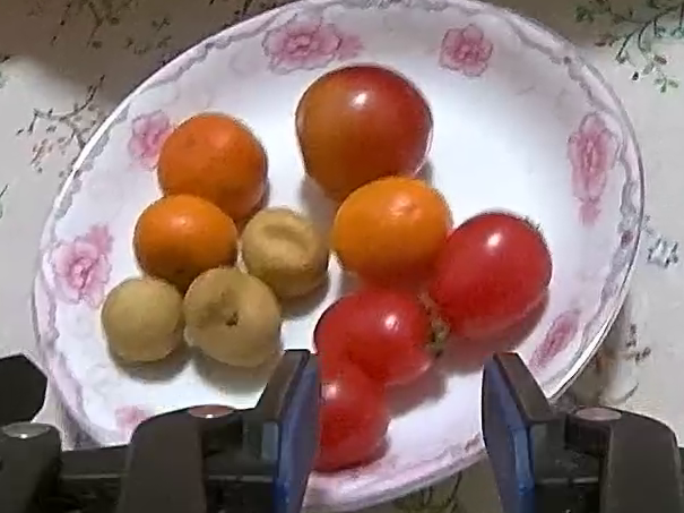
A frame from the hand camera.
If the robot pushed the red cherry tomato @ 493,267 sideways toward the orange @ 210,154, would it push to the right or left, as seen by the camera?
Answer:
left
To place a cup beside the red cherry tomato @ 493,267 on the side away from the orange @ 210,154, should it go right or left of the red cherry tomato @ 493,267 in the image?
Answer:
right
Turn the image a quarter turn counterclockwise. Which of the red cherry tomato @ 493,267 or the orange @ 210,154 would then be further left?
Answer:
the orange
Suppose the photo fades out column by column, beginning on the left. Is the white flowered plate @ 531,134 gone before the middle of the picture?
Answer:
no
